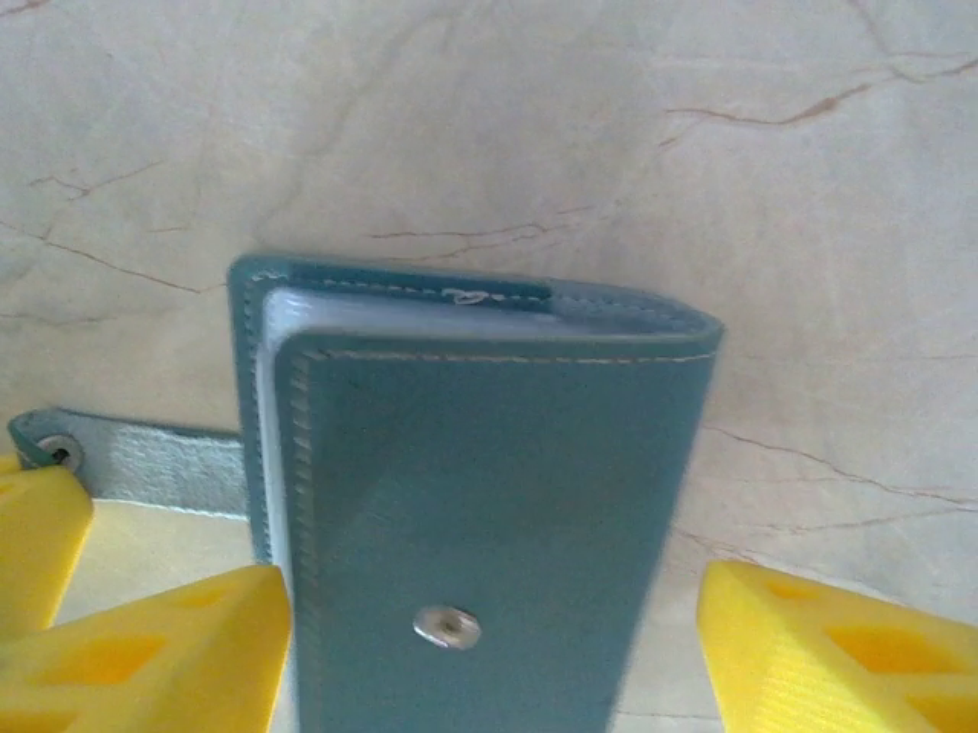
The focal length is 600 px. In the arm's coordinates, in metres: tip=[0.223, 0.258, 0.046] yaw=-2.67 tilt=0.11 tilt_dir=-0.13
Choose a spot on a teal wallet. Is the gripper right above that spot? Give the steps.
Teal wallet: pixel (489, 489)
Going straight down, the gripper lands at: (495, 560)
Error right in the image ≈ -0.001 m
Error up in the image ≈ 0.014 m
Image right, in the arm's axes = (cos(yaw), sin(yaw)) = (cos(-2.67), sin(-2.67)) = (-0.891, -0.454)
Image up, in the arm's axes = (-sin(yaw), cos(yaw)) = (0.454, -0.891)
Move = error right × image right + error up × image up = -0.001 × (-0.891, -0.454) + 0.014 × (0.454, -0.891) = (0.007, -0.012) m
New position = tip + move = (0.223, 0.258) + (0.007, -0.012) = (0.230, 0.246) m
Distance to move = √(0.007² + (-0.012)²) = 0.014 m
Lined up (within 0.02 m)? 0.014 < 0.02, so yes
